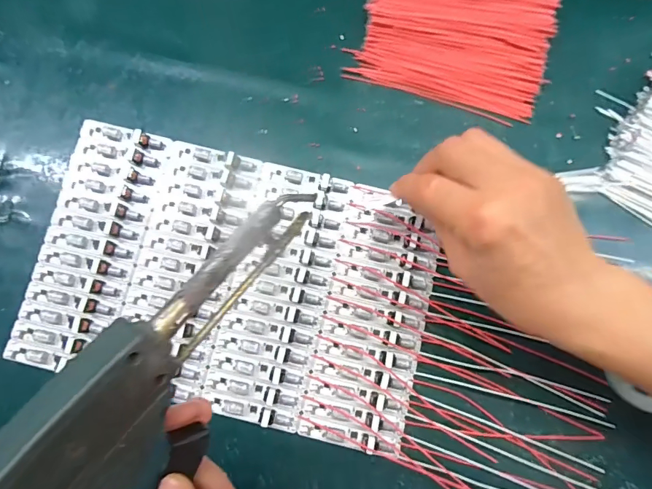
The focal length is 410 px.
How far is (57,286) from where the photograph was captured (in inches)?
12.11

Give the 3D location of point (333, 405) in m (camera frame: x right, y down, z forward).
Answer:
(0.005, 0.119, 0.302)

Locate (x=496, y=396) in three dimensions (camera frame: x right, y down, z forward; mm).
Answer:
(125, 112, 305)

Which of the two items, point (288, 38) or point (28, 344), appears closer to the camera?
point (28, 344)

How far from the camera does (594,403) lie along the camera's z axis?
0.31 metres

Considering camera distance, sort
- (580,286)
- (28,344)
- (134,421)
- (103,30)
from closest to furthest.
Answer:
(134,421) < (580,286) < (28,344) < (103,30)

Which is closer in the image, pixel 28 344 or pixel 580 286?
pixel 580 286

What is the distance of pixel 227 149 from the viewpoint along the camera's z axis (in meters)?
0.33

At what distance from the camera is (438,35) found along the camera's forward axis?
335 mm

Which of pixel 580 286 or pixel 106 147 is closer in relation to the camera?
pixel 580 286

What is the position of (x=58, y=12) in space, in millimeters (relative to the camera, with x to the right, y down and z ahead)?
(-224, -194, 340)

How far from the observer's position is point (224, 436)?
0.30 m

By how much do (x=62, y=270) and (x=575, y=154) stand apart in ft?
1.36

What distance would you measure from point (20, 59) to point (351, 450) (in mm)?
408

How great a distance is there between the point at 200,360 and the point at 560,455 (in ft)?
0.89

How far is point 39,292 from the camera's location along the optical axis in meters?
0.31

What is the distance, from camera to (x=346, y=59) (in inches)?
13.41

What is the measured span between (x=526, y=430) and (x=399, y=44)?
0.31m

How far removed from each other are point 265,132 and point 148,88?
104mm

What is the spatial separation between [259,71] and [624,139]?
29.5cm

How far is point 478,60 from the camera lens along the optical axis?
335mm

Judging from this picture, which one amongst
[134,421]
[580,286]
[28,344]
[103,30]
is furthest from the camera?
[103,30]

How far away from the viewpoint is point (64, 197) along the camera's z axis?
0.32m
